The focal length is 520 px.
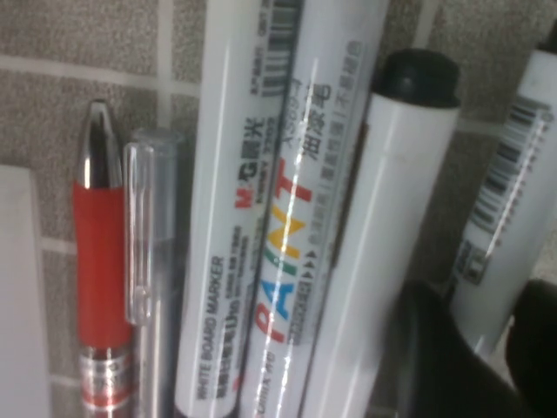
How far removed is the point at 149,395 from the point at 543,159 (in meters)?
0.105

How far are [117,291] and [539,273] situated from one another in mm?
102

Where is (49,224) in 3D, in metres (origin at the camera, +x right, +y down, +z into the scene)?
(-0.052, 0.002, 0.124)

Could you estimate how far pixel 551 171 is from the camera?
3.77 inches

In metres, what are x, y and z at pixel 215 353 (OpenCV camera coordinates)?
(-0.012, 0.031, 0.115)

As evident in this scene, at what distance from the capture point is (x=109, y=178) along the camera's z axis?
0.111m

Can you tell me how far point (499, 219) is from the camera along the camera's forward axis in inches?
3.99

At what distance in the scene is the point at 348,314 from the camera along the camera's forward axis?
0.109 m

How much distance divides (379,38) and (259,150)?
0.028 m

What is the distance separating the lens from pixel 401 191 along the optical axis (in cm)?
9.8

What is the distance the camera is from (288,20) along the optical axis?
8.9 centimetres

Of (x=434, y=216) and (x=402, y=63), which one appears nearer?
(x=402, y=63)

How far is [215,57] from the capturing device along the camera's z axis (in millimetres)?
91

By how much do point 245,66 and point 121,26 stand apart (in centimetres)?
3.2

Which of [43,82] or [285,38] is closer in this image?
[285,38]

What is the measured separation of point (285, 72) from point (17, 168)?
66 millimetres

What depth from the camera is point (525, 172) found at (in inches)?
3.82

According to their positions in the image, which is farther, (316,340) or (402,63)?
(316,340)

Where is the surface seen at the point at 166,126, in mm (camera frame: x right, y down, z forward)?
(-23, -19, 114)

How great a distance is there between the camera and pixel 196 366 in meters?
0.117

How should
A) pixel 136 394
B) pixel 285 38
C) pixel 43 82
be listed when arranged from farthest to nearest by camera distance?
1. pixel 136 394
2. pixel 43 82
3. pixel 285 38

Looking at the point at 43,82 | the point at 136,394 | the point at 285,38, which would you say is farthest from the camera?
the point at 136,394
